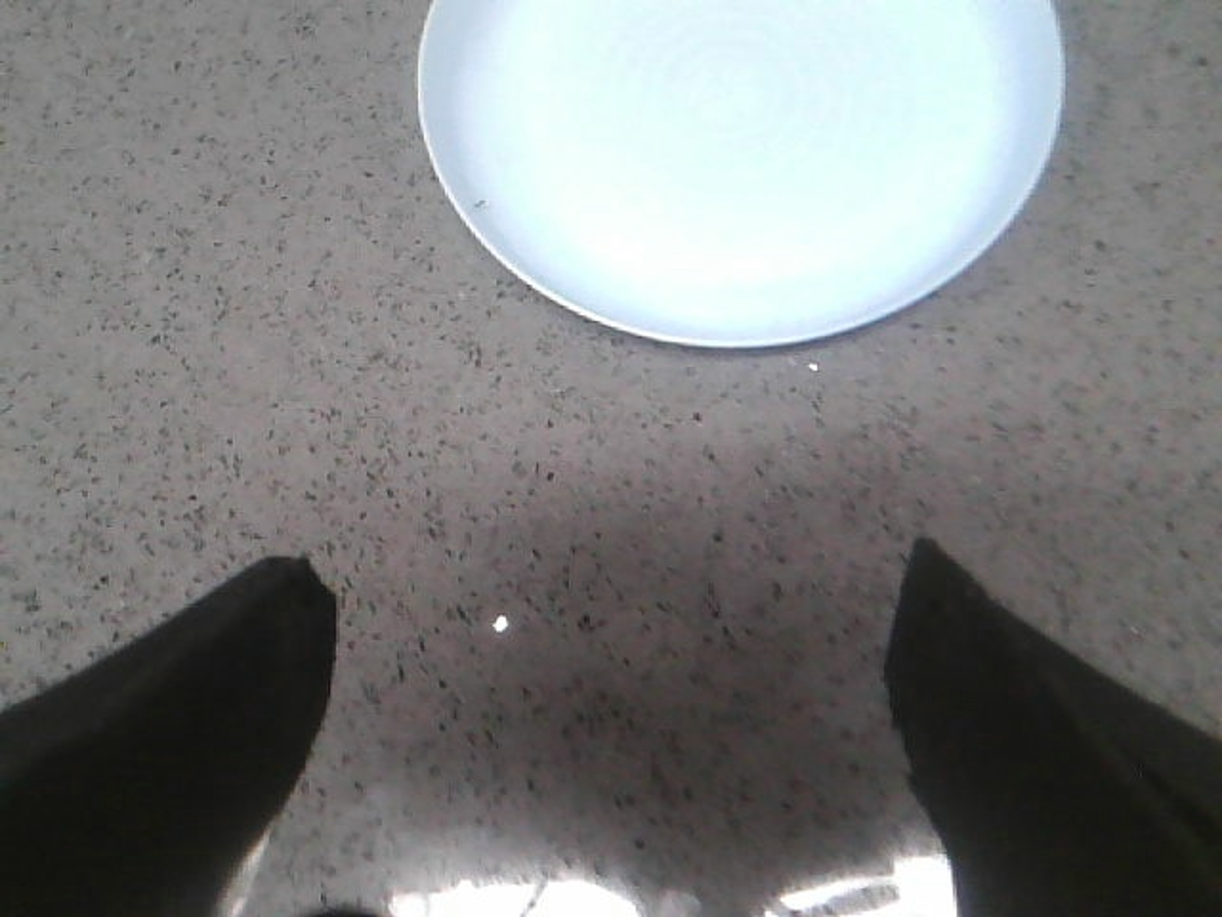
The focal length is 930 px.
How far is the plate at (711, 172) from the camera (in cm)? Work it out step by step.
Actual size ~ 16.8 cm
Edges: (438, 173), (1039, 173)
Size in pixels = 1039 - 438 = 601 px
Depth = focal length * actual size / size in pixels = 930 * 16.8 / 601 = 26.0 cm
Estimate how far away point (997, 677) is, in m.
0.088
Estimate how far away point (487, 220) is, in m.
0.274
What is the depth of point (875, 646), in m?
0.235
